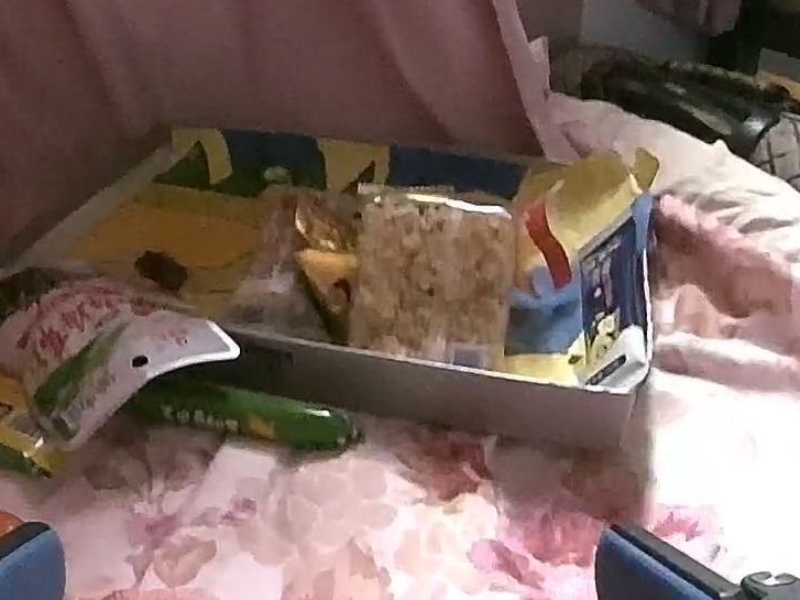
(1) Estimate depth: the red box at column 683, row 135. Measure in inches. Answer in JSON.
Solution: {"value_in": null}
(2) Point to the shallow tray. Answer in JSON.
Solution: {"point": [462, 394]}
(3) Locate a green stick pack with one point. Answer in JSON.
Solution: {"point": [243, 414]}
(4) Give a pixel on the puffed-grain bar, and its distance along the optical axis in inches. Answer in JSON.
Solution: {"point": [433, 276], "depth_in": 15.2}
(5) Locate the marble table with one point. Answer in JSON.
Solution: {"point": null}
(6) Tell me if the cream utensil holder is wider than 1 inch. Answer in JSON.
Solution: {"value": null}
